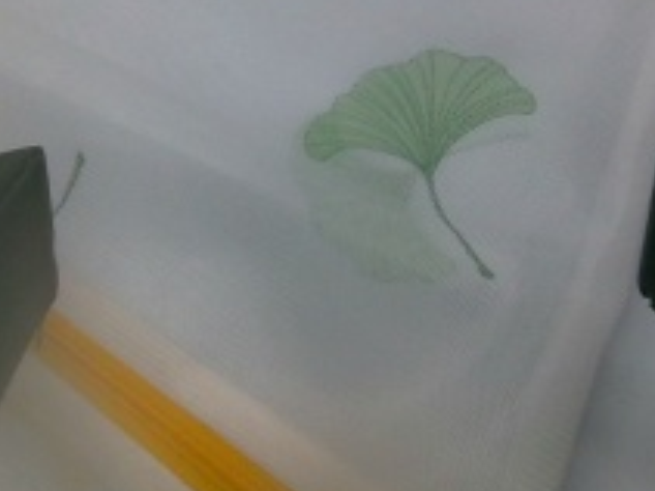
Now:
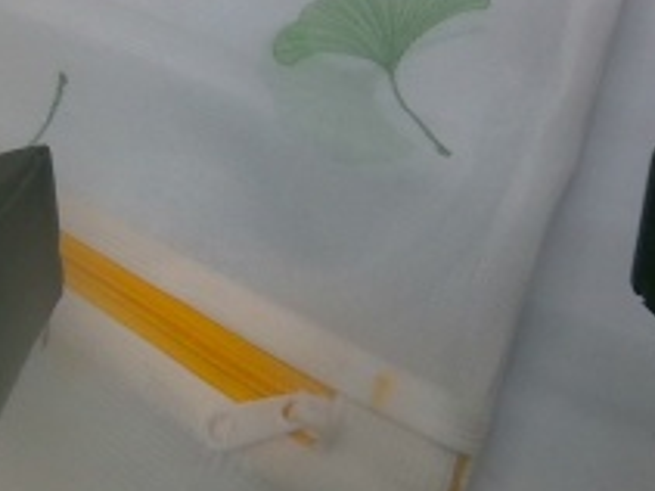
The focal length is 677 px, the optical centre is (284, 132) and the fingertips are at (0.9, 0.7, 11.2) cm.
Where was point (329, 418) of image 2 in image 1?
out of view
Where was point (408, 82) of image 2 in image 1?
[447, 189]
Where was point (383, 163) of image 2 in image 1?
[420, 281]
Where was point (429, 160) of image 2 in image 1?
[470, 281]
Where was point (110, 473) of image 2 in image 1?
out of view
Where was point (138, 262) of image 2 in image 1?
[151, 368]
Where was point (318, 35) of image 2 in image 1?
[352, 129]
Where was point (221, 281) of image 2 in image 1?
[243, 400]
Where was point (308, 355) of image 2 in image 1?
out of view
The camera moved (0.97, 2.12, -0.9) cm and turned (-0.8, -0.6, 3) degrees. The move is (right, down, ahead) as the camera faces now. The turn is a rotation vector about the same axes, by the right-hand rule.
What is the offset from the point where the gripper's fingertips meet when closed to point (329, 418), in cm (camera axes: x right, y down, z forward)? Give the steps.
Match in image 1: out of view, so can't triangulate
Estimated depth ≈ 13.3 cm
Right of the camera = (x - centre x) * depth / focal length = (329 - 284) * 13.3 / 677 = 0.9 cm
Down from the camera = (y - centre y) * depth / focal length = (418 - 132) * 13.3 / 677 = 5.6 cm
From the fingertips = (right, down, depth) - fingertips = (0.9, 5.6, 13.3) - (0.9, 0.7, 11.2) = (0.0, 4.9, 2.1) cm
Between the fingers? no
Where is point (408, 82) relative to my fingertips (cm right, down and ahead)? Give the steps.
Match in image 1: (447, 189)
Lens distortion: small
Corrected for the turn = (447, 189) rotated by (0.8, 0.6, -3) degrees = (457, 171)
Disparity in y = 171 - 82 = 89 px
Pixels from centre = 171 - 132 = 39 px
Depth = (focal length * move down - pixels from centre * move ahead) / disparity = (677 * 2.12 - 39 * (-0.9)) / 89 = (1435.24 - (-35.1)) / 89 = 1470.34 / 89 = 16.5 cm
Right of the camera = (x - centre x) * depth / focal length = (408 - 284) * 16.5 / 677 = 3.0 cm
Down from the camera = (y - centre y) * depth / focal length = (82 - 132) * 16.5 / 677 = -1.2 cm
From the fingertips = (right, down, depth) - fingertips = (3.0, -1.2, 16.5) - (0.9, 0.7, 11.2) = (2.1, -1.9, 5.3) cm
Between the fingers? no
